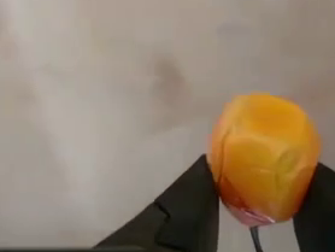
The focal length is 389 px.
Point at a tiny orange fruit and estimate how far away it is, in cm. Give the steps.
Location: (263, 159)
Opposite edges: (237, 217), (284, 99)
Size in the image = √((284 - 237)² + (217 - 99)²) = 127 px
Actual size ≈ 3.0 cm
Distance from the camera = focal length × actual size / size in the image = 389 × 3.0 / 127 = 9.2 cm
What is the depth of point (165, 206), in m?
0.072
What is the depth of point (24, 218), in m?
0.207
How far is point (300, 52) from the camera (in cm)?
13.2
